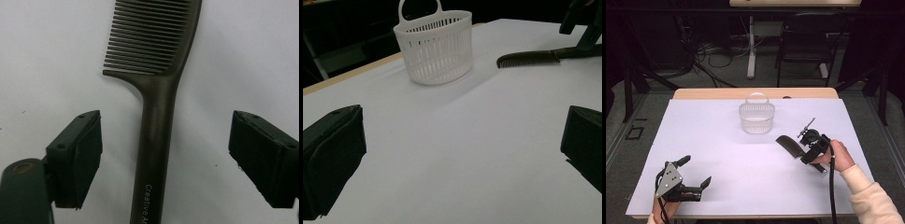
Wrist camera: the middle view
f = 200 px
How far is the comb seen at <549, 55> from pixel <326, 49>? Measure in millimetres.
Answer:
1592 mm.
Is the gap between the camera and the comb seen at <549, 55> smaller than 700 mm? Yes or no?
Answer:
Yes.
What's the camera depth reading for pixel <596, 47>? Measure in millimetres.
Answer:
367 mm.
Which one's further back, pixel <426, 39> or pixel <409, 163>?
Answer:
Pixel <426, 39>.
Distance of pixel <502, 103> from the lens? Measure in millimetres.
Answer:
288 mm.
